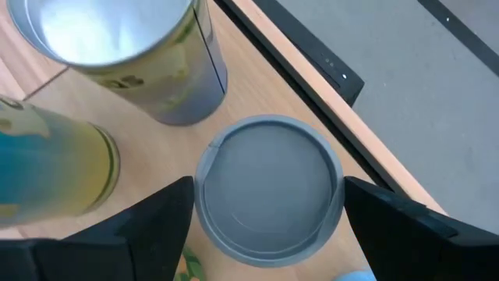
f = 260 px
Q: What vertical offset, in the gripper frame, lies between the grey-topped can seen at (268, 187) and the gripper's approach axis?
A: That's 0.002m down, gripper frame.
